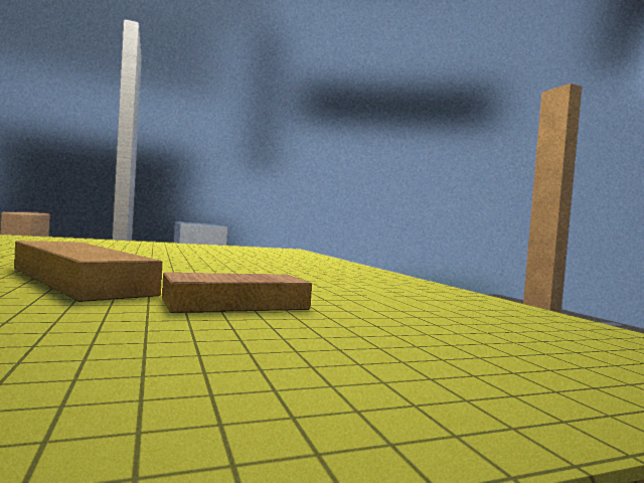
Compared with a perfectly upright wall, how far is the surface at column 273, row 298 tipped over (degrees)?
0°
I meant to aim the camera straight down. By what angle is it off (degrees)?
88°
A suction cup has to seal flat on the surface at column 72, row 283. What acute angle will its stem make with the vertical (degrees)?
90°
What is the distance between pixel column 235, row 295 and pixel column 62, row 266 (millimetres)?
111 mm
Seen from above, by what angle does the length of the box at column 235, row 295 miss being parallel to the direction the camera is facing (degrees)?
64°
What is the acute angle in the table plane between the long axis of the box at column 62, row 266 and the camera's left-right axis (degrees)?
44°
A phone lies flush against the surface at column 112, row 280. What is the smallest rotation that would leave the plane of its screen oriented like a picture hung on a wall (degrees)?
0°
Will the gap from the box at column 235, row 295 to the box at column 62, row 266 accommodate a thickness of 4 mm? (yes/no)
yes
